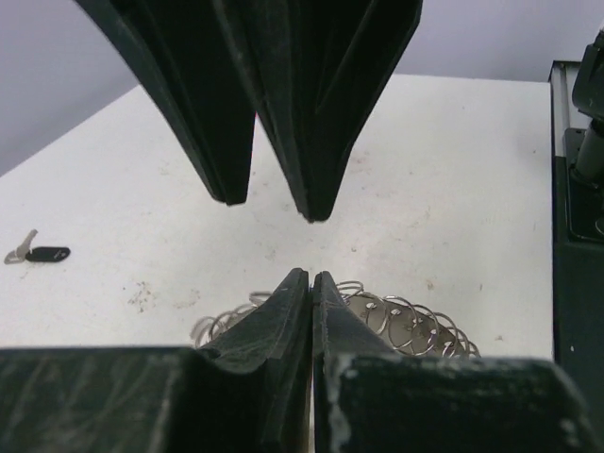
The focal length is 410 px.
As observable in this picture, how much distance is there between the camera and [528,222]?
0.39m

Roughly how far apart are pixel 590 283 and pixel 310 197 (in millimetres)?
316

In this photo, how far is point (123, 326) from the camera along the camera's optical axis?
0.37 m

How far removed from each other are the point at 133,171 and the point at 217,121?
18.53 inches

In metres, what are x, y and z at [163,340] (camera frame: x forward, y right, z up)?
(0.351, -0.116, -0.096)

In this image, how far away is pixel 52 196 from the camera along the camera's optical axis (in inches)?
21.19

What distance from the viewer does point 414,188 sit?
45.2cm

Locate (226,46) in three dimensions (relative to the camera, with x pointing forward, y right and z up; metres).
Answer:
(0.113, -0.021, 0.049)

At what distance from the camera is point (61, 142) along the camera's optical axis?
64.3 centimetres

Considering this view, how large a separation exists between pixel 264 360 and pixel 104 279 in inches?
15.60

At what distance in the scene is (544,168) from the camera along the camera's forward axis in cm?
44.8

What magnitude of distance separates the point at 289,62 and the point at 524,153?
462 mm

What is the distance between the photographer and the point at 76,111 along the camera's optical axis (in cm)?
72.5

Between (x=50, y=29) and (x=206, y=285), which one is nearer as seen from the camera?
(x=206, y=285)

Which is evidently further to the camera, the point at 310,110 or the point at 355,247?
the point at 355,247

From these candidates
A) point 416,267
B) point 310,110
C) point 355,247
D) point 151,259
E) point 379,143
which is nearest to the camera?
point 310,110

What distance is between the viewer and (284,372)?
0.08 m
